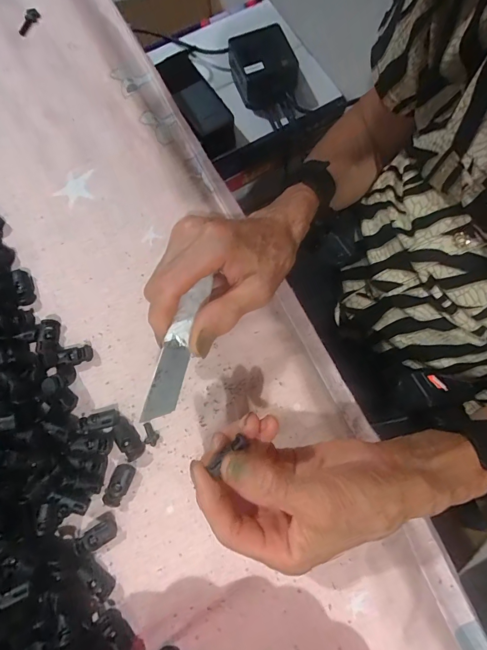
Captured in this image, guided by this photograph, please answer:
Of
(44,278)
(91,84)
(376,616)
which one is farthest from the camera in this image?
(91,84)

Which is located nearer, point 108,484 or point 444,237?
point 108,484

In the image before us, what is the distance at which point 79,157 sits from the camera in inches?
12.34

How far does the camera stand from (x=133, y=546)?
0.248 meters

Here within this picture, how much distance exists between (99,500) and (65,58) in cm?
38.8

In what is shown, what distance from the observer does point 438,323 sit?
345 mm

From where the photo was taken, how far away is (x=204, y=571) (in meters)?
0.244

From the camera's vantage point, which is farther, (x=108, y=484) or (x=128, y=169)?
(x=128, y=169)

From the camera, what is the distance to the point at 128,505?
0.254 metres

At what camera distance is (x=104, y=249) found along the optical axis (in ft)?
0.968

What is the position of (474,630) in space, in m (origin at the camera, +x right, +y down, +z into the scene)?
(0.160, 0.211, 0.248)

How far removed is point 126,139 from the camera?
31.5cm

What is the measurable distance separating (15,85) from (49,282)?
0.202 m

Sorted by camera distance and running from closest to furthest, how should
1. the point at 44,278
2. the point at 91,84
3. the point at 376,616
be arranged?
the point at 376,616
the point at 44,278
the point at 91,84

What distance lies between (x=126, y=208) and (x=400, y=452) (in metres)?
0.280

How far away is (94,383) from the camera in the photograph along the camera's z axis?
0.894ft

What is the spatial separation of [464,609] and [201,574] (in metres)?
0.186

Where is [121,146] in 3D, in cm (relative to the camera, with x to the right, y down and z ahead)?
(-10.7, -15.7, 31.4)

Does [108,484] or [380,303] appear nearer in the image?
[108,484]

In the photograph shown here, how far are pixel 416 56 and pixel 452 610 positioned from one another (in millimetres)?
398

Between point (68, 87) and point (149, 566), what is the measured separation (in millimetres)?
404

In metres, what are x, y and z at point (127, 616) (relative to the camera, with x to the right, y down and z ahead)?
(-0.077, 0.194, 0.239)

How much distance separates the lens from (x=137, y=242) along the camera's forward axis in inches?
11.68
